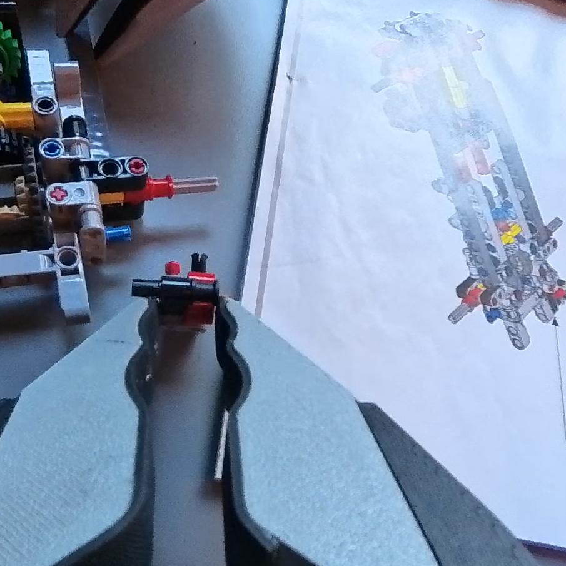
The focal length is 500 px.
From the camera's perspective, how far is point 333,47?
0.781 ft

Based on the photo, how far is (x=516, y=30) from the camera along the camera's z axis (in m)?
0.280

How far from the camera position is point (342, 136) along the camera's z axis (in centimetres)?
21.7

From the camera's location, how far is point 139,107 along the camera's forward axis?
196mm

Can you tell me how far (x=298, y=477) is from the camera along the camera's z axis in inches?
3.06

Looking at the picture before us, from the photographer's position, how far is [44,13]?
0.660 ft

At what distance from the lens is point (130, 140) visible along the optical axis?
0.188 m
